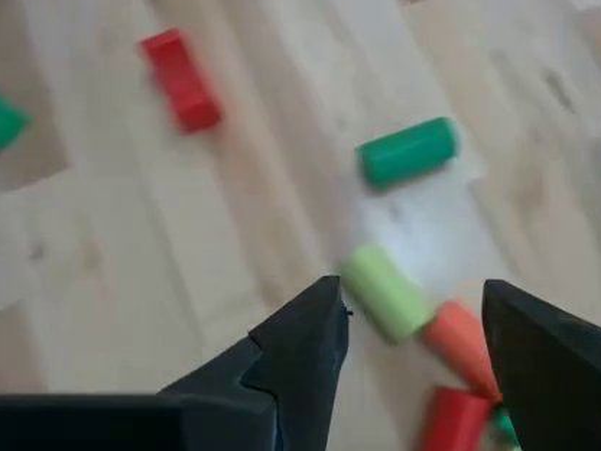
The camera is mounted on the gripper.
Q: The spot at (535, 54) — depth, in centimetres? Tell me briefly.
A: The z-distance from the camera to the spot at (535, 54) is 33.3 cm.
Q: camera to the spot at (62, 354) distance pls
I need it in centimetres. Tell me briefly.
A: In camera coordinates, the spot at (62, 354) has a depth of 30.9 cm.
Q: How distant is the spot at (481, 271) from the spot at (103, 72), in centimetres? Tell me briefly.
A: Going straight from the spot at (103, 72) to the spot at (481, 271) covers 30.0 cm.
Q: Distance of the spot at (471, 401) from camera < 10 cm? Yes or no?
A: no
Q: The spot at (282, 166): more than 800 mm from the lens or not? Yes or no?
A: no
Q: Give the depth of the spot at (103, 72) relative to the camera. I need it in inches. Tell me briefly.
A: The spot at (103, 72) is at a depth of 14.0 in.
